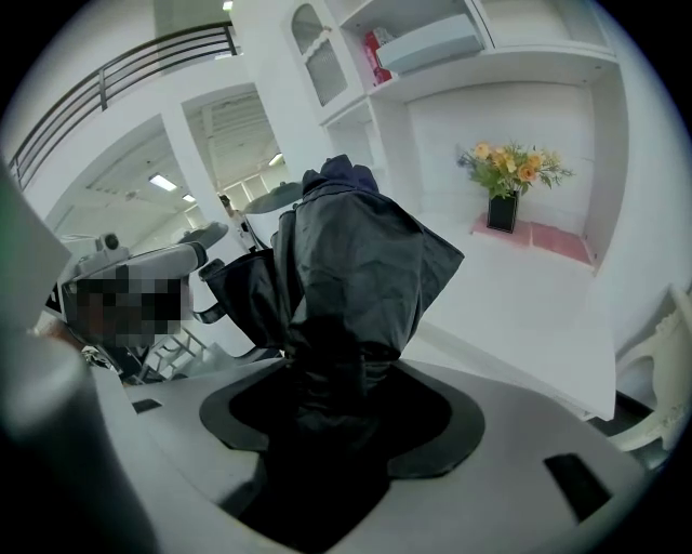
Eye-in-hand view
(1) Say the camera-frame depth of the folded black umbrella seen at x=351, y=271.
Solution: Around 8.9 centimeters.
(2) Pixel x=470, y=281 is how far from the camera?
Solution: Its depth is about 31.0 centimeters.
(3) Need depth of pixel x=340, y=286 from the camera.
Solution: Close to 8.9 centimeters.
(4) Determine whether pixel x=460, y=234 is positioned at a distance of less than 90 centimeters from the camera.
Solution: yes
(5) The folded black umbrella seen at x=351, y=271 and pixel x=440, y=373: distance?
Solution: The distance is about 7.5 centimeters.
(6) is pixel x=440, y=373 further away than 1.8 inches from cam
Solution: yes
